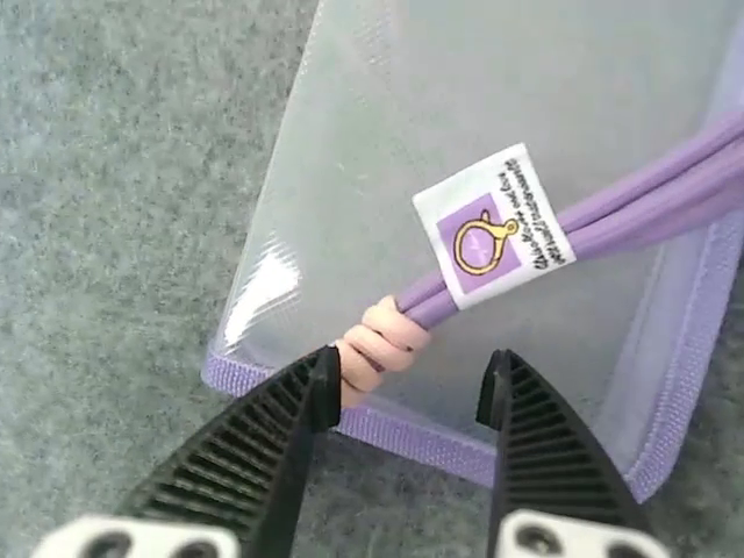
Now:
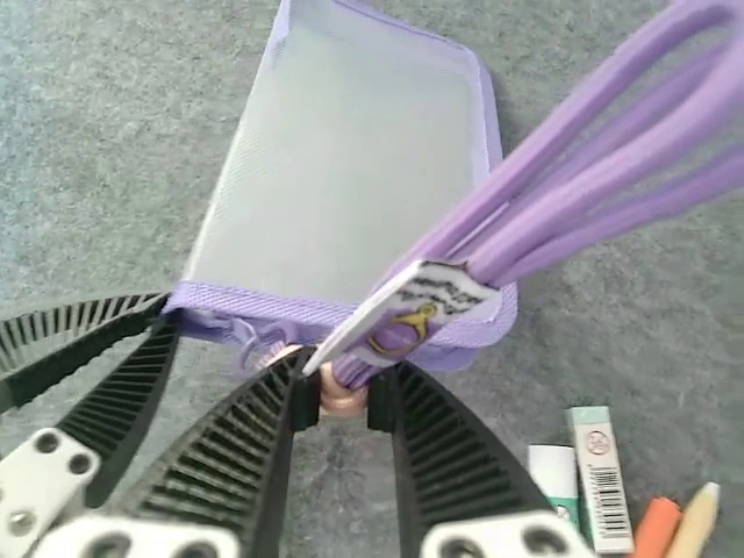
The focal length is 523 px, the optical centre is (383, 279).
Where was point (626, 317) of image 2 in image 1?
out of view
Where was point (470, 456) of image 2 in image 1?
on the gripper
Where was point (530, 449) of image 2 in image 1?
out of view
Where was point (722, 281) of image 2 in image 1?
out of view
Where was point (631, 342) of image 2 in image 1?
out of view
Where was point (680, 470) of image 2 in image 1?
out of view
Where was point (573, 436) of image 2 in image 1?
out of view
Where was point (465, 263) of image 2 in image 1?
moved
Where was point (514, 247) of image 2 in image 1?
moved
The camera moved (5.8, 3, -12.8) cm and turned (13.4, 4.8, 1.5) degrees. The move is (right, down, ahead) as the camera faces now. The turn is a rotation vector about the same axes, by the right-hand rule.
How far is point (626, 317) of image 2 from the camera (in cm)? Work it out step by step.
Match in image 1: out of view, so can't triangulate
Depth ≈ 25.9 cm
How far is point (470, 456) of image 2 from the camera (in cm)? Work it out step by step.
Match in image 1: it moves with the camera, so can't triangulate
Depth ≈ 9.4 cm
